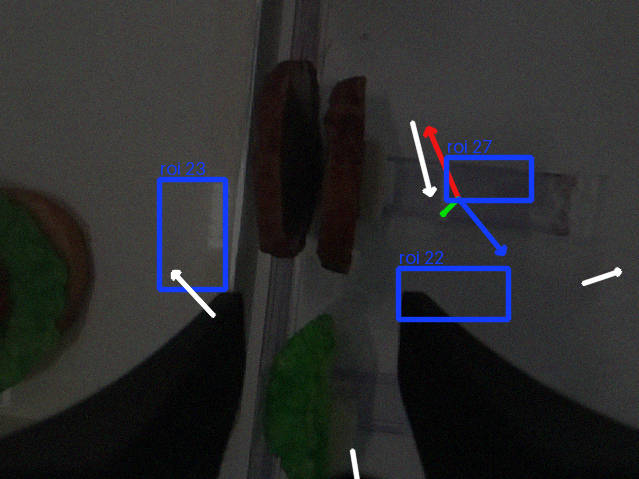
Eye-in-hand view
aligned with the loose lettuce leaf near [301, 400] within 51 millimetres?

no

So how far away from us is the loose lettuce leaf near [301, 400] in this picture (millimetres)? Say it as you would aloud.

two hundred seventy-eight millimetres

